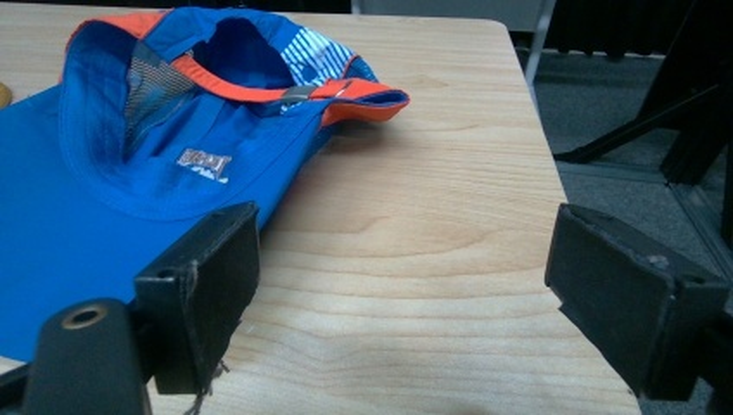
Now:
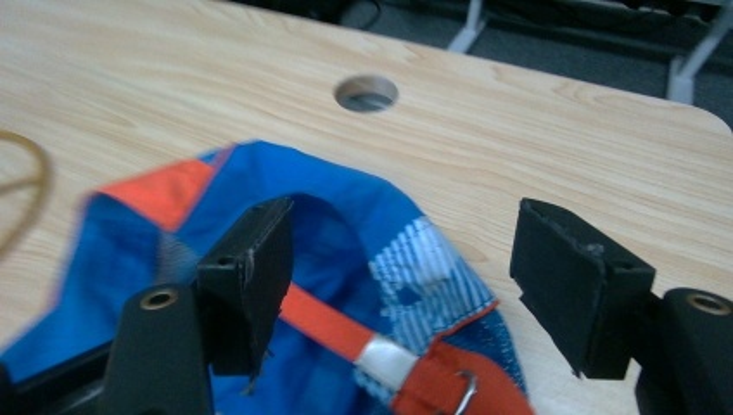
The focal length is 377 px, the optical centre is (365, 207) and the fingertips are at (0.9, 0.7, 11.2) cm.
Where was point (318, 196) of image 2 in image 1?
[240, 18]
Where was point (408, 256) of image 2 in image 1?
[304, 44]
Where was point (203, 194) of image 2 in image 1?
[159, 22]
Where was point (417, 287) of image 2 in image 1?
[311, 60]
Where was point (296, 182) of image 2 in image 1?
[224, 13]
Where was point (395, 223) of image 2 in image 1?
[293, 31]
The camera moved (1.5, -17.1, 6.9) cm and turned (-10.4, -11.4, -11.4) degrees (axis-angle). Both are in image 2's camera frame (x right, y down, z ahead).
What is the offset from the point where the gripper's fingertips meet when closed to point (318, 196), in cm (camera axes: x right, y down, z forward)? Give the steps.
Same point in image 1: (240, 18)
Lens distortion: small
Corrected for the turn = (240, 18) rotated by (10.4, 11.4, 11.4) degrees = (358, -84)
Disparity in y = -84 − 196 = -280 px
Pixels from centre = -84 − 207 = -291 px
Depth = (focal length × move down − pixels from centre × move ahead) ÷ disparity = (377 × (-17.1) − (-291) × 6.9) ÷ (-280) = (-6446.7 − (-2007.9)) ÷ (-280) = -4438.8 ÷ (-280) = 15.9 cm
Right of the camera = (x − centre x) × depth ÷ focal length = (318 − 365) × 15.9 ÷ 377 = -2.0 cm
Down from the camera = (y − centre y) × depth ÷ focal length = (196 − 207) × 15.9 ÷ 377 = -0.5 cm
From the fingertips = (right, down, depth) − fingertips = (-2.0, -0.5, 15.9) − (0.9, 0.7, 11.2) = (-2.9, -1.2, 4.7) cm
Between the fingers? no
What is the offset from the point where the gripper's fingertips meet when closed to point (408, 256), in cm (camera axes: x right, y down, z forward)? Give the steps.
Same point in image 1: (304, 44)
Lens distortion: small
Corrected for the turn = (304, 44) rotated by (10.4, 11.4, 11.4) degrees = (421, -46)
Disparity in y = -46 − 256 = -302 px
Pixels from centre = -46 − 207 = -253 px
Depth = (focal length × move down − pixels from centre × move ahead) ÷ disparity = (377 × (-17.1) − (-253) × 6.9) ÷ (-302) = (-6446.7 − (-1745.7)) ÷ (-302) = -4701 ÷ (-302) = 15.6 cm
Right of the camera = (x − centre x) × depth ÷ focal length = (408 − 365) × 15.6 ÷ 377 = 1.8 cm
Down from the camera = (y − centre y) × depth ÷ focal length = (256 − 207) × 15.6 ÷ 377 = 2.0 cm
From the fingertips = (right, down, depth) − fingertips = (1.8, 2.0, 15.6) − (0.9, 0.7, 11.2) = (0.9, 1.3, 4.4) cm
Between the fingers? no
